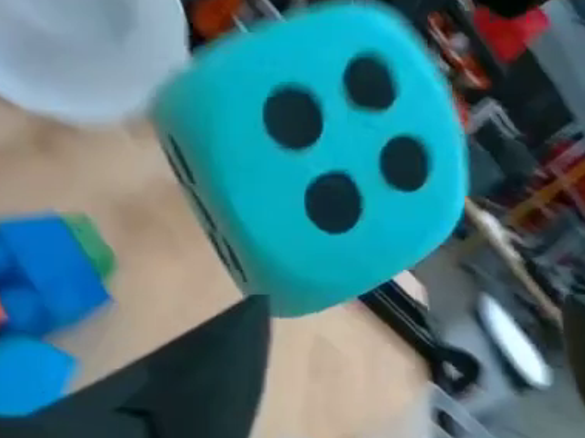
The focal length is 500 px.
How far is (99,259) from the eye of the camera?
32.5 centimetres

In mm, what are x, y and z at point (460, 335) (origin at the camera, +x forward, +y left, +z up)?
(2083, -734, -509)

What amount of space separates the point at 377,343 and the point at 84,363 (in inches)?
14.00

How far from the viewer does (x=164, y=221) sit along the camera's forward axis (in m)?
0.44

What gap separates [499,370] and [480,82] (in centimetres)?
121.9

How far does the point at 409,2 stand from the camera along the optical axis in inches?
7.46

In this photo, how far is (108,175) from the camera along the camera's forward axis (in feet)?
1.41

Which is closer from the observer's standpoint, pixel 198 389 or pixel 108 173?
pixel 198 389

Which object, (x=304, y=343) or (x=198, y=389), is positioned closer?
(x=198, y=389)

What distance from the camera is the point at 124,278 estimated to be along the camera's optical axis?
0.37 meters

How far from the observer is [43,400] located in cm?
25.2

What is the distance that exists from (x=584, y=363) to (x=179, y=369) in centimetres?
7.2

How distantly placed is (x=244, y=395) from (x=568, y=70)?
468.4cm

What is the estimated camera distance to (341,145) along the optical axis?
0.480ft

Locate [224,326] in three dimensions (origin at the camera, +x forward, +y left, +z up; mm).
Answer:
(88, 11, -18)

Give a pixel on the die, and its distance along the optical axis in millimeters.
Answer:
(320, 150), 147 millimeters

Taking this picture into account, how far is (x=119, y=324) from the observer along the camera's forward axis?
34.9 cm

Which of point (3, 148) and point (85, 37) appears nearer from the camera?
point (3, 148)
